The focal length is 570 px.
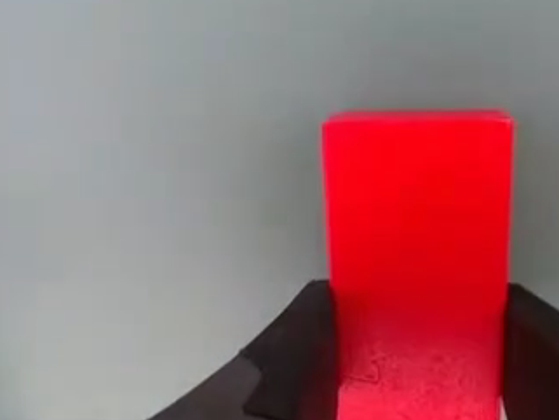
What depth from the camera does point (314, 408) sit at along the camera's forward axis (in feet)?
0.206

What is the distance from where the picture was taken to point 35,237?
119 millimetres

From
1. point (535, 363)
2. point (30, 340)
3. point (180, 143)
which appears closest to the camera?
point (535, 363)

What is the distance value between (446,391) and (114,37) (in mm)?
83

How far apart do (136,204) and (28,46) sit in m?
0.033

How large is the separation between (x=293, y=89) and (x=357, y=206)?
2.4 centimetres

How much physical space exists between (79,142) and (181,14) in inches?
1.22

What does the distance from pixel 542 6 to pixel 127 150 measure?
76mm

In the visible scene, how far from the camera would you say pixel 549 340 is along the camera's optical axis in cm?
7.2

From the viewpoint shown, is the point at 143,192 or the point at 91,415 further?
the point at 91,415

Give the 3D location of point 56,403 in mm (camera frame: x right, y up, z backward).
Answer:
(-48, -42, -132)

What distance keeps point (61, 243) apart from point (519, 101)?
9.0cm

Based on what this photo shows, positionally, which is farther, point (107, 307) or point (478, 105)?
point (107, 307)

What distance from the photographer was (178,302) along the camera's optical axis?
0.381ft

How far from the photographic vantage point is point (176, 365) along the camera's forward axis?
121mm

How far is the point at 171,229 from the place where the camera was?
0.365 feet

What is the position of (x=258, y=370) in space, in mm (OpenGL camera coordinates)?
(-2, -20, -71)

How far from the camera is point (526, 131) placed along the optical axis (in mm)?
89

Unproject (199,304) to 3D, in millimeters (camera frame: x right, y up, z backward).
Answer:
(-15, -19, -115)

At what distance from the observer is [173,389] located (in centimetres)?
12.3

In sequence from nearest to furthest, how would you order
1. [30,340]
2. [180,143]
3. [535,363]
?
[535,363] < [180,143] < [30,340]

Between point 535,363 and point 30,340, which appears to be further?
point 30,340

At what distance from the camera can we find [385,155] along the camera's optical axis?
0.276 ft
